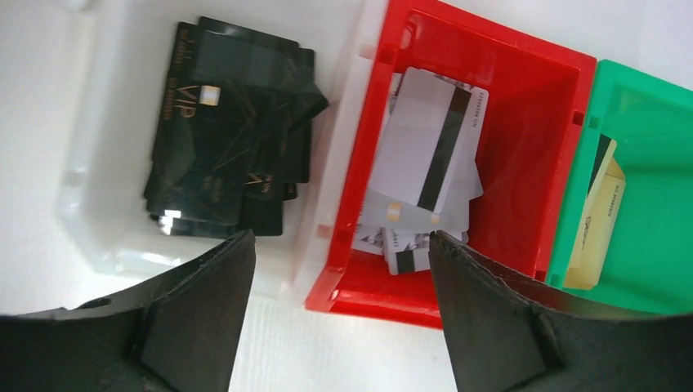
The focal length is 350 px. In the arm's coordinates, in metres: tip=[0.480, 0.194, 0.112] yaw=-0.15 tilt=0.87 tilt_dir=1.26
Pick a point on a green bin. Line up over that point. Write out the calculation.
Green bin: pixel (641, 106)
Where the gripper would land: (333, 231)
Error right in the image ~ 0.187 m
Error up in the image ~ 0.068 m
Image right, in the arm's axes = (cos(yaw), sin(yaw)) = (cos(-0.15), sin(-0.15)) = (0.989, -0.149)
Image up, in the arm's axes = (-sin(yaw), cos(yaw)) = (0.149, 0.989)
Move = error right * image right + error up * image up = 0.187 * (0.989, -0.149) + 0.068 * (0.149, 0.989) = (0.195, 0.039) m
New position = tip + move = (0.480, 0.194) + (0.195, 0.039) = (0.675, 0.233) m
Distance to move = sqrt(0.195**2 + 0.039**2) = 0.199 m
Lined up before moving (within 0.02 m)? 0.199 >= 0.02, so no
